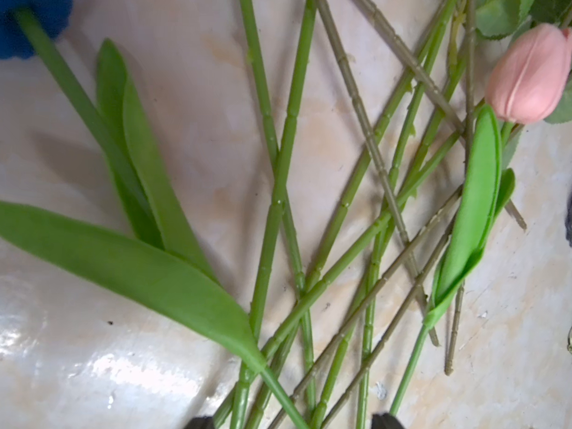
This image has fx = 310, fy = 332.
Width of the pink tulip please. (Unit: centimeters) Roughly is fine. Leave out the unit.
4
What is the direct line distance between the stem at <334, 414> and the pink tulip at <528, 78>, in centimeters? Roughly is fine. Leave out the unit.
19
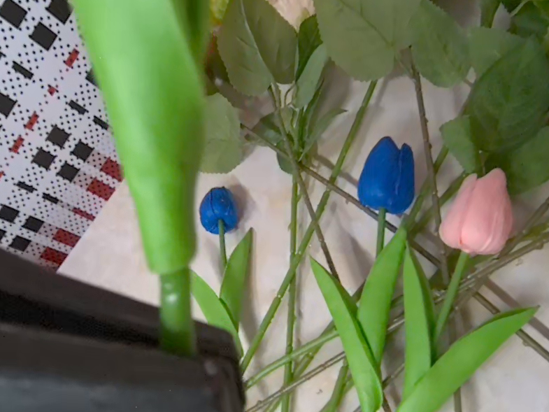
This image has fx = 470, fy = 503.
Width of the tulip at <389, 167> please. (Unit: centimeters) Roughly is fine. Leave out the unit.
3
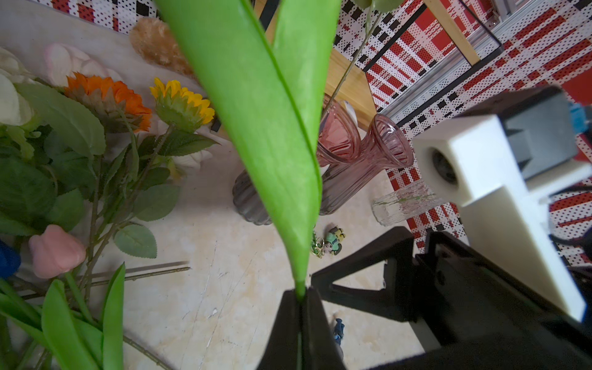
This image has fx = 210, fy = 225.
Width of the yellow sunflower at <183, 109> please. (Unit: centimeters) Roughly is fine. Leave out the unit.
6
